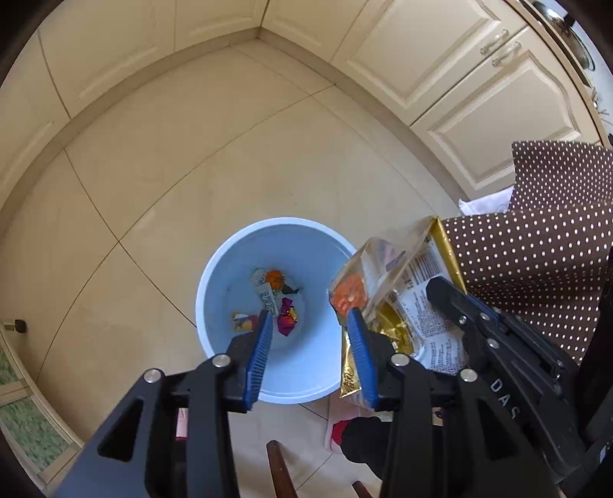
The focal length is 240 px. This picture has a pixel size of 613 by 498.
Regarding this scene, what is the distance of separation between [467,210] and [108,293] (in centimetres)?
83.2

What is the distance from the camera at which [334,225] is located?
644mm

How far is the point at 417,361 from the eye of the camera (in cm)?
7.5

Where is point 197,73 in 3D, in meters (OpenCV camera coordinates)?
(-0.407, -0.670, 0.599)

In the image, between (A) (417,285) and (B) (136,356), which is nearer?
(A) (417,285)

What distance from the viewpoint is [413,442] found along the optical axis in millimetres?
42

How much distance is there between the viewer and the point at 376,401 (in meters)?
0.07

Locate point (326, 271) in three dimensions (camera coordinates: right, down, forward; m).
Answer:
(0.030, 0.025, 0.410)

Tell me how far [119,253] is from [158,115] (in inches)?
17.34

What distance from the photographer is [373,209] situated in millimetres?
705

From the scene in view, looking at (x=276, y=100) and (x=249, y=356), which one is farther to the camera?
(x=276, y=100)

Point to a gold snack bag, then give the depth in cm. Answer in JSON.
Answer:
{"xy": [414, 276], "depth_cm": 14.5}

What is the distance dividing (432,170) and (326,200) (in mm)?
530

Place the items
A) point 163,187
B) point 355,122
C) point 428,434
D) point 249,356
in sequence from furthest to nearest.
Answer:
1. point 355,122
2. point 163,187
3. point 249,356
4. point 428,434

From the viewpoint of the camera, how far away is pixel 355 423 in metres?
0.42

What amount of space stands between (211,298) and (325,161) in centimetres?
55.3

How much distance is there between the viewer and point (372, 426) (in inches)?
14.92

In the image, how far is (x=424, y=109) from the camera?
64.9 centimetres

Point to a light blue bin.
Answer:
(230, 276)
